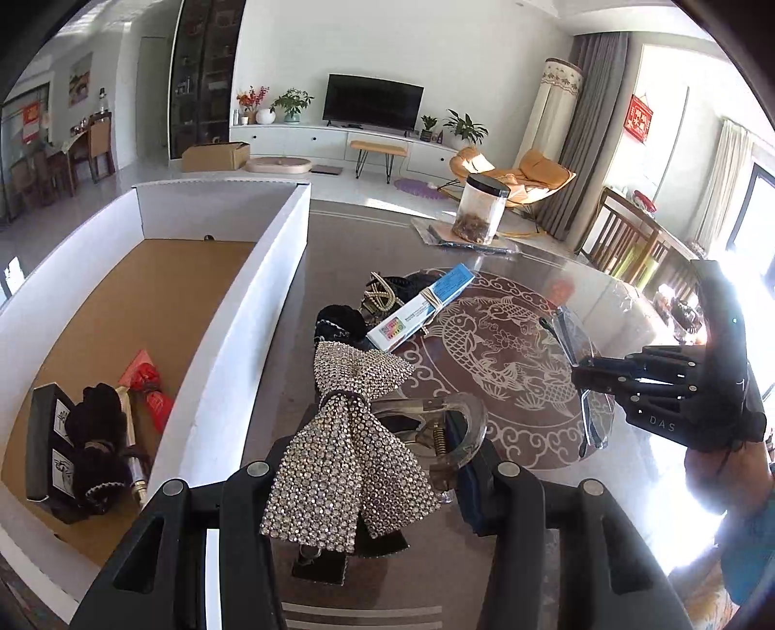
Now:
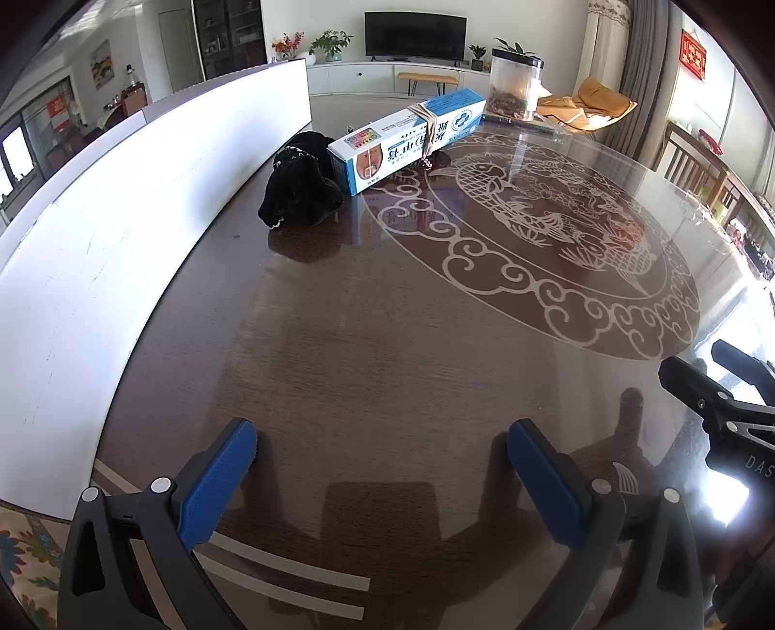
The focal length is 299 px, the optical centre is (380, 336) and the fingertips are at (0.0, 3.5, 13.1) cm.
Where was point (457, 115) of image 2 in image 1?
[454, 294]
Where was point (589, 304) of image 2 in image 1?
[532, 438]
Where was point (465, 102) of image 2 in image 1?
[460, 283]
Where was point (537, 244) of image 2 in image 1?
[501, 398]
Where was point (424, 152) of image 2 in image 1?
[425, 323]
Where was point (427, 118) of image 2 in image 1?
[435, 306]
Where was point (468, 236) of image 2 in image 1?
[458, 401]
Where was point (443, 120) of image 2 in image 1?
[444, 303]
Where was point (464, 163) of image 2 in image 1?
[446, 318]
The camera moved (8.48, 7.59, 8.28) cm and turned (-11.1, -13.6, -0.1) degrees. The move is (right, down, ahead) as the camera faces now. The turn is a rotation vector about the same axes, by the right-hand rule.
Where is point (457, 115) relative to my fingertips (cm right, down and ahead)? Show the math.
Same point in image 1: (454, 294)
Lens distortion: too large to triangulate
Estimated depth ~ 18.3 cm
Right of the camera ~ 6.1 cm
Down from the camera ~ -17.5 cm
From the fingertips = (right, down, depth) - fingertips = (6.1, -17.5, 18.3) - (0.0, 3.5, 13.1) = (6.1, -21.0, 5.2) cm
Between the fingers? no
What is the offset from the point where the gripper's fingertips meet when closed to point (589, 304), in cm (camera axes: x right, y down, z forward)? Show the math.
Same point in image 1: (532, 438)
Lens distortion: too large to triangulate
Estimated depth ~ 15.2 cm
Right of the camera ~ 12.9 cm
Down from the camera ~ -2.0 cm
From the fingertips = (right, down, depth) - fingertips = (12.9, -2.0, 15.2) - (0.0, 3.5, 13.1) = (12.9, -5.5, 2.1) cm
Between the fingers? no
